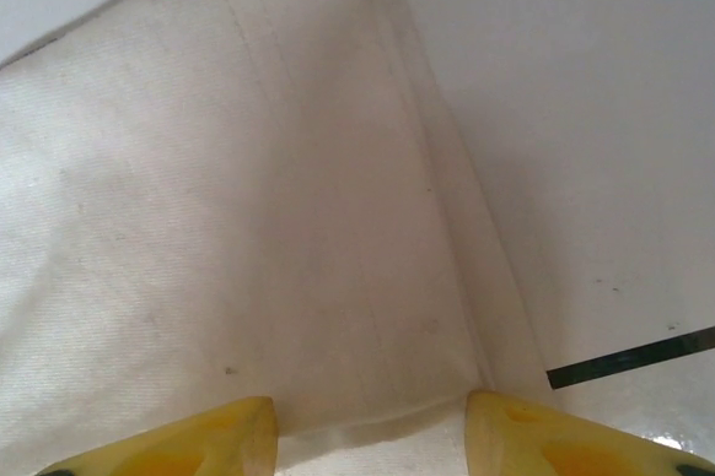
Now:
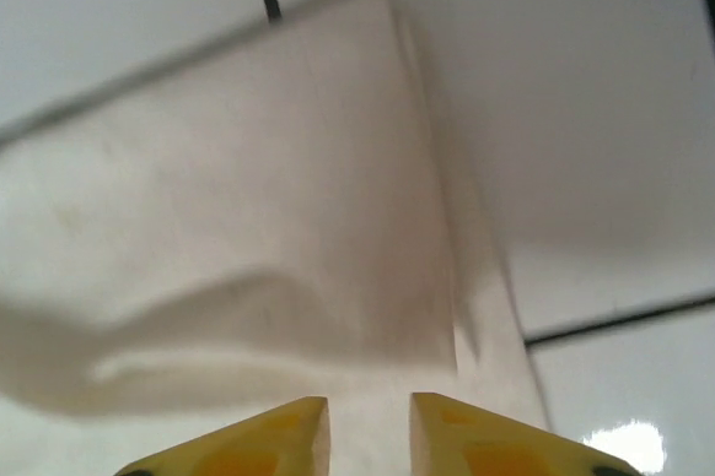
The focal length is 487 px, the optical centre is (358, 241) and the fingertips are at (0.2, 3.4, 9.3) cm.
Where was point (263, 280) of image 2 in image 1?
[202, 305]
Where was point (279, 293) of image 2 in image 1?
[225, 321]
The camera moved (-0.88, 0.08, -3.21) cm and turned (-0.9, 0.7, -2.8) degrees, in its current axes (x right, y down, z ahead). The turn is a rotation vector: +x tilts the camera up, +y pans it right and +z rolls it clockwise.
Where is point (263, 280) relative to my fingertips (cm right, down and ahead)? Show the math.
Match in image 1: (202, 305)
Lens distortion: small
With the camera's turn undone = (202, 305) rotated by (0.9, -0.7, 2.8) degrees = (193, 290)
Disparity in x = 193 - 263 = -70 px
Pixels from centre = 193 - 358 = -165 px
Depth = (focal length * move right - pixels from centre * move ahead) / disparity = (487 * (-0.88) - (-165) * (-3.21)) / (-70) = (-428.56 - 529.65) / (-70) = -958.21 / (-70) = 13.7 cm
Right of the camera = (x - centre x) * depth / focal length = (263 - 358) * 13.7 / 487 = -2.7 cm
Down from the camera = (y - centre y) * depth / focal length = (280 - 241) * 13.7 / 487 = 1.1 cm
Offset = (right, down, depth) - fingertips = (-2.7, 1.1, 13.7) - (0.2, 3.4, 9.3) = (-2.9, -2.3, 4.4) cm
If I closed now, would that point be between the fingertips? no
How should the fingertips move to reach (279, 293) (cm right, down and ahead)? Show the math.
Match in image 1: (225, 321)
Lens distortion: small
With the camera's turn undone = (225, 321) rotated by (0.9, -0.7, 2.8) degrees = (215, 307)
Disparity in x = 215 - 279 = -64 px
Pixels from centre = 215 - 358 = -143 px
Depth = (focal length * move right - pixels from centre * move ahead) / disparity = (487 * (-0.88) - (-143) * (-3.21)) / (-64) = (-428.56 - 459.03) / (-64) = -887.59 / (-64) = 13.9 cm
Right of the camera = (x - centre x) * depth / focal length = (279 - 358) * 13.9 / 487 = -2.3 cm
Down from the camera = (y - centre y) * depth / focal length = (293 - 241) * 13.9 / 487 = 1.5 cm
Offset = (right, down, depth) - fingertips = (-2.3, 1.5, 13.9) - (0.2, 3.4, 9.3) = (-2.5, -1.9, 4.6) cm
If I closed now, would that point be between the fingertips? no
